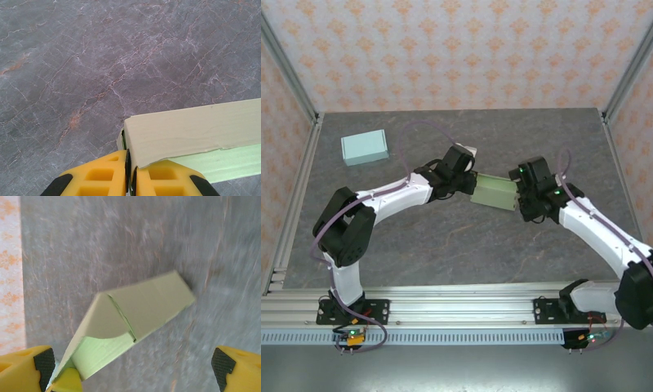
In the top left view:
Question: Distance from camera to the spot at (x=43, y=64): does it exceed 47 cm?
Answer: No

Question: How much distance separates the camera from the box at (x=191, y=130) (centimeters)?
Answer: About 8.5 cm

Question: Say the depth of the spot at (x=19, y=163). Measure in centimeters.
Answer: About 16.9 cm

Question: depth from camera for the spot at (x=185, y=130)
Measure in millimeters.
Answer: About 85 mm

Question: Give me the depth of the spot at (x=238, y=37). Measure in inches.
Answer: About 10.9 in

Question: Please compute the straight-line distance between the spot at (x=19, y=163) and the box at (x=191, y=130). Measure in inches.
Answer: About 7.1 in

